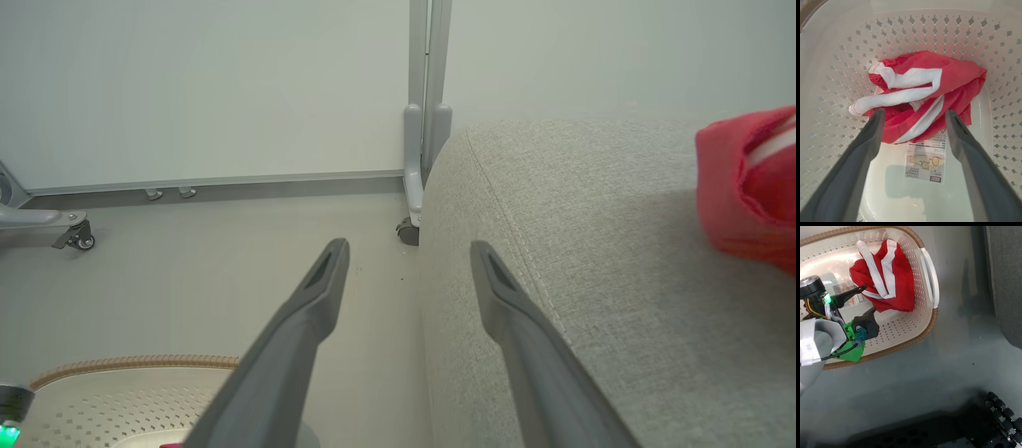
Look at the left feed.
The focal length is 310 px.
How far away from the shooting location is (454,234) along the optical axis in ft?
0.839

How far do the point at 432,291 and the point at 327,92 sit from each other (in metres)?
0.508

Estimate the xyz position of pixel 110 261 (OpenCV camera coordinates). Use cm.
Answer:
(-60.2, 8.1, 62.1)

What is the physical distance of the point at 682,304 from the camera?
13.1 centimetres

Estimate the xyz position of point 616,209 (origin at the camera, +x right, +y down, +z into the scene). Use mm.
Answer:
(134, -9, 182)

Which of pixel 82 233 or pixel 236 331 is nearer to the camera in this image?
pixel 236 331

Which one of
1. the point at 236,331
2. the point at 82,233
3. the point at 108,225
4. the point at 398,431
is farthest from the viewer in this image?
the point at 108,225

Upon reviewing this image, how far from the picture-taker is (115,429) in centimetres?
35.1

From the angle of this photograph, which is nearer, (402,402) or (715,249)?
(715,249)

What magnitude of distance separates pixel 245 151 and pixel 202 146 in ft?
0.312

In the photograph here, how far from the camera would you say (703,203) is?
0.124 meters

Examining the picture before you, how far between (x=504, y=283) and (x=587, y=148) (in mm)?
207

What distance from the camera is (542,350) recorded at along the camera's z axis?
0.222 feet

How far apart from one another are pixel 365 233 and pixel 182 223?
0.443m

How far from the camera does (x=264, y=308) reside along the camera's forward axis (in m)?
0.537

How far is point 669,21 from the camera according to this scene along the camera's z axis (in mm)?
579

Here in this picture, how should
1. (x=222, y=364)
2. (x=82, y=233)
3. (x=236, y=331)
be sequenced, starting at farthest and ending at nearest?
1. (x=82, y=233)
2. (x=236, y=331)
3. (x=222, y=364)

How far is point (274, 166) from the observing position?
2.362 ft

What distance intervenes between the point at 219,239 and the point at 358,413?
1.597ft

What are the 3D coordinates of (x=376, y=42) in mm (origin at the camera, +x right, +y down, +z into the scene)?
(-38, -348, 577)

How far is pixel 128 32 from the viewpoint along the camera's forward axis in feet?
1.719

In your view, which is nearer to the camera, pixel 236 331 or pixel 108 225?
pixel 236 331

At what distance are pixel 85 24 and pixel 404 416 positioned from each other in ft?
2.779
